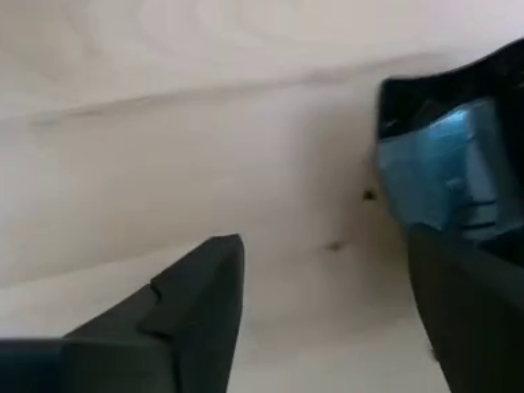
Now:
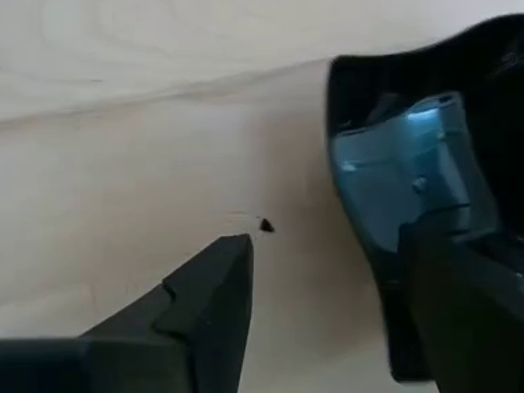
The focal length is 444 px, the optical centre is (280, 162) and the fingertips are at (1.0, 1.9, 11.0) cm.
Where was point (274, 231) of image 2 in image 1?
[330, 208]
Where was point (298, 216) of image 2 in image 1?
[352, 197]
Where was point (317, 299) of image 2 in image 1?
[369, 272]
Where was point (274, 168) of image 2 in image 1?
[331, 155]
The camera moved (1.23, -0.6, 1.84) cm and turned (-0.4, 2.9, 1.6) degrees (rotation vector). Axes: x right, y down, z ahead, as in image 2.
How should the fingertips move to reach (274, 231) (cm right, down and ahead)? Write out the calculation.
Match in image 1: (330, 208)
Lens distortion: small
Corrected for the turn = (330, 208) rotated by (0.4, -2.9, -1.6) degrees = (309, 204)
Shift in x = 309 - 274 = 35 px
Pixels from centre = 309 - 280 = 29 px
Depth = (focal length * move right - pixels from centre * move ahead) / shift = (444 * 1.23 - 29 * 1.84) / 35 = (546.12 - 53.36) / 35 = 492.76 / 35 = 14.1 cm
Right of the camera = (x - centre x) * depth / focal length = (274 - 280) * 14.1 / 444 = -0.2 cm
Down from the camera = (y - centre y) * depth / focal length = (231 - 162) * 14.1 / 444 = 2.2 cm
From the fingertips = (right, down, depth) - fingertips = (-0.2, 2.2, 14.1) - (1.0, 1.9, 11.0) = (-1.2, 0.3, 3.1) cm
Between the fingers? no
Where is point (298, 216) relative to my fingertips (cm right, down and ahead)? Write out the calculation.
Match in image 1: (352, 197)
Lens distortion: small
Corrected for the turn = (352, 197) rotated by (0.4, -2.9, -1.6) degrees = (330, 192)
Shift in x = 330 - 298 = 32 px
Pixels from centre = 330 - 280 = 50 px
Depth = (focal length * move right - pixels from centre * move ahead) / shift = (444 * 1.23 - 50 * 1.84) / 32 = (546.12 - 92) / 32 = 454.12 / 32 = 14.2 cm
Right of the camera = (x - centre x) * depth / focal length = (298 - 280) * 14.2 / 444 = 0.6 cm
Down from the camera = (y - centre y) * depth / focal length = (216 - 162) * 14.2 / 444 = 1.7 cm
From the fingertips = (right, down, depth) - fingertips = (0.6, 1.7, 14.2) - (1.0, 1.9, 11.0) = (-0.4, -0.2, 3.2) cm
Between the fingers? no
